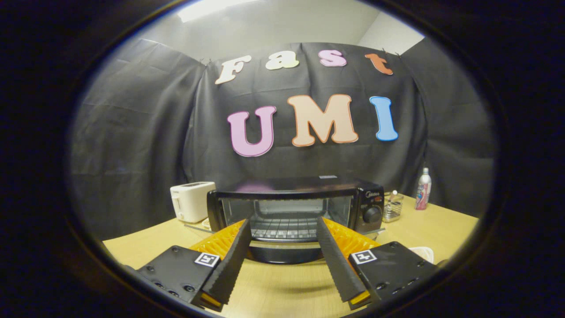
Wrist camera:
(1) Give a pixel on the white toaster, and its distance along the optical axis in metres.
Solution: (192, 201), 0.443 metres
